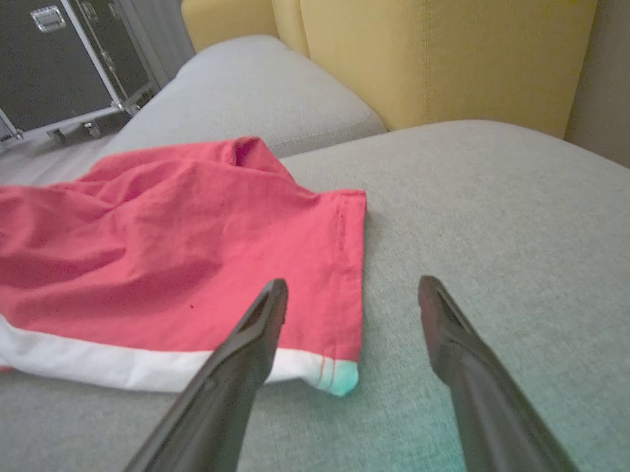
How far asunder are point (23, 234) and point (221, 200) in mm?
118

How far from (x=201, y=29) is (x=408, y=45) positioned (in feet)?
7.65

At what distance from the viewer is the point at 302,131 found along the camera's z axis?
552mm

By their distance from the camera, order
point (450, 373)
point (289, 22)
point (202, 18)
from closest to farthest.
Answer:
point (450, 373) → point (289, 22) → point (202, 18)

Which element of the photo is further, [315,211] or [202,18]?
[202,18]

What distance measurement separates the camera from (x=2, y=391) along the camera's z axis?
0.18 meters

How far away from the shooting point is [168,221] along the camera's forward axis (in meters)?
0.22

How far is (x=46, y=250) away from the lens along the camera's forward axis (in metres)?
0.21

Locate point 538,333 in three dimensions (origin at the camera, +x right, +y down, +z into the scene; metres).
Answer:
(0.110, 0.048, 0.146)

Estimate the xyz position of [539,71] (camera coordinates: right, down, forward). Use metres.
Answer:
(0.349, -0.259, 0.486)

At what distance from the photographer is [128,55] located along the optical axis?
8.687 ft

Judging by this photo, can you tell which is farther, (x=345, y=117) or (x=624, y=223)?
(x=345, y=117)

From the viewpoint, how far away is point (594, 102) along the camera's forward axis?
0.51 m

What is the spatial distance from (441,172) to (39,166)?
100.75 inches

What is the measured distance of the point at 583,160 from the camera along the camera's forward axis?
27.3 centimetres

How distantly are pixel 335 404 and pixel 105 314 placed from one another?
0.429 feet

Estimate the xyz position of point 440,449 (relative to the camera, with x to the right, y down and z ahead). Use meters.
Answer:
(0.048, 0.082, 0.114)

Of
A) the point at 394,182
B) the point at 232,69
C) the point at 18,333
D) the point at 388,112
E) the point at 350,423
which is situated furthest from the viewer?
the point at 232,69

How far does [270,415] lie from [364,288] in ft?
0.28

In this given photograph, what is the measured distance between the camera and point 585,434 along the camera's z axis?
105 mm

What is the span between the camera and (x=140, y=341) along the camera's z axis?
16.7 centimetres

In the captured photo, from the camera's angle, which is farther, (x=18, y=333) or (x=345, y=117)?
(x=345, y=117)

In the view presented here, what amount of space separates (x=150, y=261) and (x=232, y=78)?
861 mm
